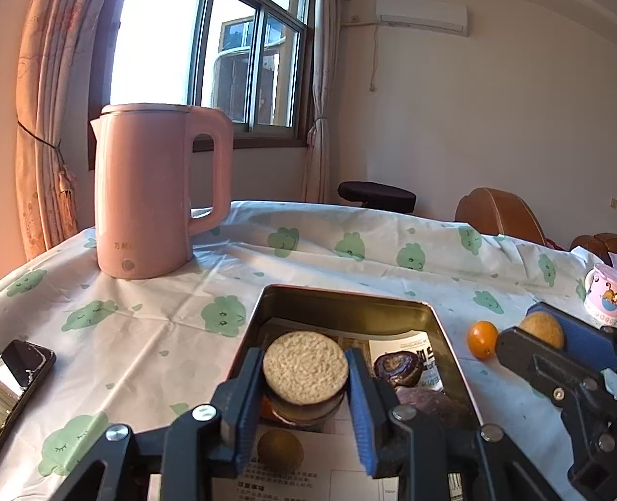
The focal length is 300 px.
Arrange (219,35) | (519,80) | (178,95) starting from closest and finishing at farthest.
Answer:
(178,95), (219,35), (519,80)

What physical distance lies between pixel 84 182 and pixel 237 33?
4.326 feet

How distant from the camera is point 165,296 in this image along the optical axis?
0.30 m

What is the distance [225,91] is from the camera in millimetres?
1517

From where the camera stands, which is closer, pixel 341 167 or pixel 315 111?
pixel 315 111

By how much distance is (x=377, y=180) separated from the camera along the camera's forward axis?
2535 millimetres

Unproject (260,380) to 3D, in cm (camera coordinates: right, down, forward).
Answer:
(-1.7, 4.6, 9.8)

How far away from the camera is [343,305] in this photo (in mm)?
255

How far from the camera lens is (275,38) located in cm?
179.0

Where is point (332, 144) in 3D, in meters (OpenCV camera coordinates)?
(0.205, -0.922, 2.457)

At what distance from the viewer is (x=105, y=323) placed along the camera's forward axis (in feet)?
0.78

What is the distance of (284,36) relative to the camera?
1.88 metres

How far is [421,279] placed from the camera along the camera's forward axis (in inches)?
15.36

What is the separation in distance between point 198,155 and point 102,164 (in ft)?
3.72

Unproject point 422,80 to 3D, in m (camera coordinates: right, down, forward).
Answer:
(0.957, -1.474, 2.092)

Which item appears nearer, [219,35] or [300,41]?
[219,35]

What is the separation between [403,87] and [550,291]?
2.34m

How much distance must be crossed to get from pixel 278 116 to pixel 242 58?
642 millimetres

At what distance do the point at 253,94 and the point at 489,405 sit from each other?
1.92m

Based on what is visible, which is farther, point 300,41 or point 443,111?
point 443,111

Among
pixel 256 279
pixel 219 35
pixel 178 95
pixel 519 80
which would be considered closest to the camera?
pixel 256 279

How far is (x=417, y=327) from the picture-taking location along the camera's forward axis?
0.25m

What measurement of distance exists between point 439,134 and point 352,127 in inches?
30.06
